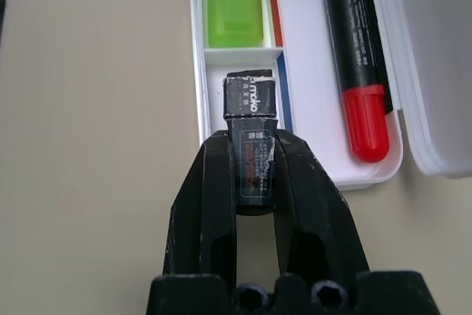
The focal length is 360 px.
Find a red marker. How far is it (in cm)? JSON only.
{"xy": [360, 86], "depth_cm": 15.9}
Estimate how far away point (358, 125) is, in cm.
15.9
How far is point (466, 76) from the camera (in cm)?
11.4
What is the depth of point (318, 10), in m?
0.18
